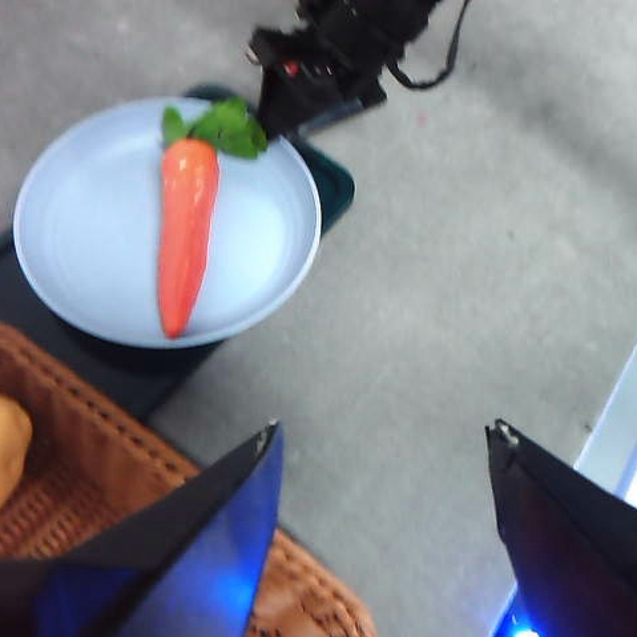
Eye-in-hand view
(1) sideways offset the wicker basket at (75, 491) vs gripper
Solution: left 0.180m
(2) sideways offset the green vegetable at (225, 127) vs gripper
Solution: left 0.118m
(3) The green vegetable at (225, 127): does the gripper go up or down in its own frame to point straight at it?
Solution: up
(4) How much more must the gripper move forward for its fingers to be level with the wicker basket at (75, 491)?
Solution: 0.178m
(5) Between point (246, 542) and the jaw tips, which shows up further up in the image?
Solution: the jaw tips
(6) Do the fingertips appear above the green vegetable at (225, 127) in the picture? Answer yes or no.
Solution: no
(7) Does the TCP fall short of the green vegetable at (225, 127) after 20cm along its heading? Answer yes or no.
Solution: yes
